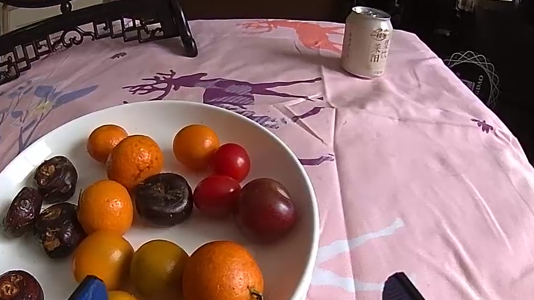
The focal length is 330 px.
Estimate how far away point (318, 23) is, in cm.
59.1
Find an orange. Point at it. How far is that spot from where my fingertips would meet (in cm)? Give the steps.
Where the fingertips would meet: pixel (250, 274), depth ≈ 12.9 cm
Orange: pixel (223, 282), depth ≈ 15.3 cm
Forward = object depth - fingertip depth = 15.3 - 12.9 = 2.4 cm
Right of the fingertips ≈ -1.3 cm
Down from the fingertips ≈ 1.1 cm
Straight-line distance = sqrt(forward^2 + right^2 + down^2) = sqrt(2.4^2 + (-1.3)^2 + 1.1^2) = 2.9 cm
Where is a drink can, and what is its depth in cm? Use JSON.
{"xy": [364, 43], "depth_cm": 38.2}
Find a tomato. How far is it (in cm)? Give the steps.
Pixel: (229, 160)
Edges: (213, 156), (250, 165)
Apparent size = sqrt((250 - 213)^2 + (165 - 156)^2) = 38 px
Actual size ≈ 2.8 cm
Distance = focal length * actual size / apparent size = 330 * 2.8 / 38 = 24.3 cm
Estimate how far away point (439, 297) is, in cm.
18.4
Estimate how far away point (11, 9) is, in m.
1.017
